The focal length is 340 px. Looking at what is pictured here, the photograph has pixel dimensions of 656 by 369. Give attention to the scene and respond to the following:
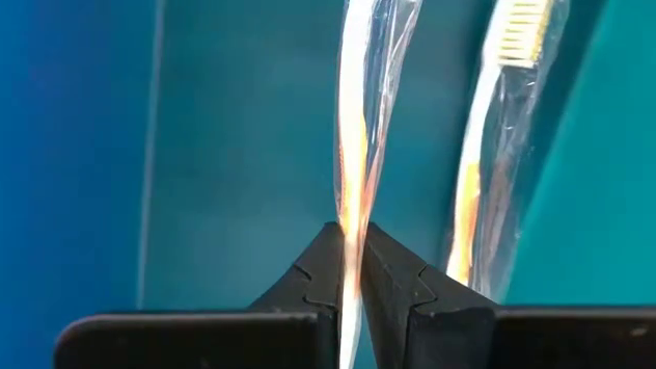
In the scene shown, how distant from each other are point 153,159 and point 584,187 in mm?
171

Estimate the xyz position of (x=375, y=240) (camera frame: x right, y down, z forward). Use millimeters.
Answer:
(12, 15, 89)

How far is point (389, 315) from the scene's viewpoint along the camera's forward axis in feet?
0.230

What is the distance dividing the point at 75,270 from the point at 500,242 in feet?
0.550

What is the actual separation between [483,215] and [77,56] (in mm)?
155

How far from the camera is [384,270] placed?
73 mm

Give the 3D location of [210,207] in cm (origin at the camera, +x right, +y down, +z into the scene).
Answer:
(-5.4, 1.0, 15.5)

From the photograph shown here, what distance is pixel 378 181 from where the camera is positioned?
0.465 feet

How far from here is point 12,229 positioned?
104 millimetres

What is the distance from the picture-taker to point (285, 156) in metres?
0.145

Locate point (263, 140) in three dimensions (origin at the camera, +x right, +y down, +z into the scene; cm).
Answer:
(-2.8, -1.9, 14.5)

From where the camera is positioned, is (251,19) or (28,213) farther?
(251,19)

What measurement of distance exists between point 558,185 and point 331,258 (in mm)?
96

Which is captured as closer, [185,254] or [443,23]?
[443,23]

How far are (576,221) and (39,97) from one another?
178mm

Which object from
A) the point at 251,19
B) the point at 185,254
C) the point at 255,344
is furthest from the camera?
the point at 185,254

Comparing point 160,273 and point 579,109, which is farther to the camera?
point 160,273

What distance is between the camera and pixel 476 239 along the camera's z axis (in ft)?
0.442

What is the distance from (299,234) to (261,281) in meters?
0.031

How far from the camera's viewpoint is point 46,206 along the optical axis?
0.368ft

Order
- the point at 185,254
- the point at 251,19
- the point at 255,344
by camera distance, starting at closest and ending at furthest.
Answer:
the point at 255,344
the point at 251,19
the point at 185,254

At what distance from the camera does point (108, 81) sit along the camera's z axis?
0.123 m

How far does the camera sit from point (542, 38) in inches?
4.28
